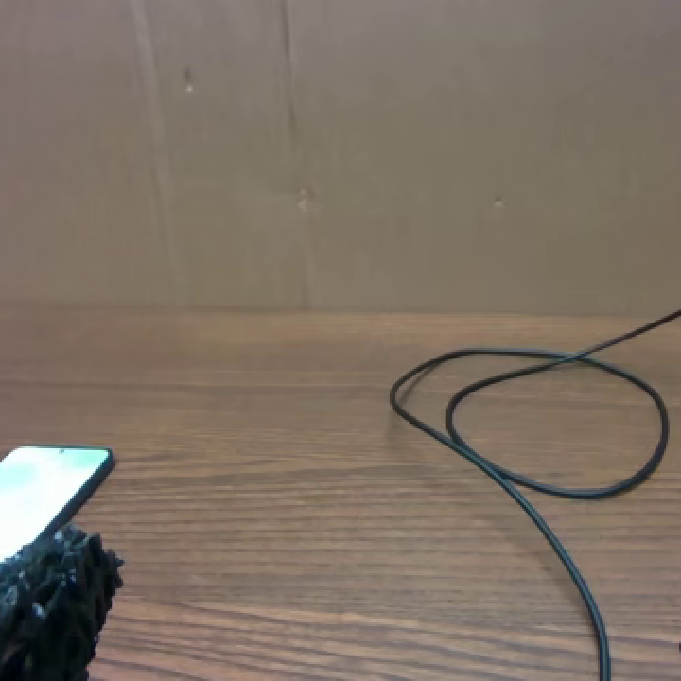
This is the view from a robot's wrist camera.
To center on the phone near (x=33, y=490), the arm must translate left.
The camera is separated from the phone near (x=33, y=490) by 0.38 meters.
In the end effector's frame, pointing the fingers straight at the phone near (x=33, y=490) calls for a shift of 0.24 meters to the left and 0.17 meters down.
